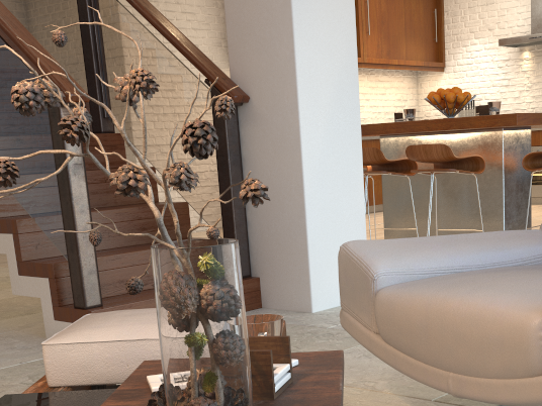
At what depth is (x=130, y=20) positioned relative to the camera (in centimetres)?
493

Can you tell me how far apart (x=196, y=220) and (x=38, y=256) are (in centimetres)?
517

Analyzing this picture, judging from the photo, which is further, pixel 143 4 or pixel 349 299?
pixel 143 4

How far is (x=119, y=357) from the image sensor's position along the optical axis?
1916 millimetres

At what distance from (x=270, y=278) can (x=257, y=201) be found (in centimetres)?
342

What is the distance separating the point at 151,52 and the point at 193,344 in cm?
384

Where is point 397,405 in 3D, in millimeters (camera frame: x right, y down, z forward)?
(383, 610, 2611)

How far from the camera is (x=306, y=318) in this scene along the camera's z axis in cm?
415

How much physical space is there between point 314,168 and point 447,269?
192 cm

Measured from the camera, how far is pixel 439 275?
7.92ft

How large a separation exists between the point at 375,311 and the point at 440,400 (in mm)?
542

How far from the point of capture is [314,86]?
430cm

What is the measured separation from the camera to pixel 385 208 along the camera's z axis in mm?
6548

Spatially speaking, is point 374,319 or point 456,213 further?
point 456,213

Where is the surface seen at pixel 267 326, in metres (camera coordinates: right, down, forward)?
(-0.01, 0.22, 1.57)

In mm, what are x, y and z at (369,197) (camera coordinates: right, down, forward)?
(1152, -64, 10436)

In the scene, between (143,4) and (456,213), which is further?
(456,213)

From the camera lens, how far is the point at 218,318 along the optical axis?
1158mm

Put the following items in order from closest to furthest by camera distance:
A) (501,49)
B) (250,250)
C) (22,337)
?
(22,337) → (250,250) → (501,49)

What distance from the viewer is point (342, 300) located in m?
2.45

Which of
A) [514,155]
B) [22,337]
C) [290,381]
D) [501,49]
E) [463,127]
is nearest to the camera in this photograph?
[290,381]

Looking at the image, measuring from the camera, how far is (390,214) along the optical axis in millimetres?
6519

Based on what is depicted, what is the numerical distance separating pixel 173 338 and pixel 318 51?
10.8 feet
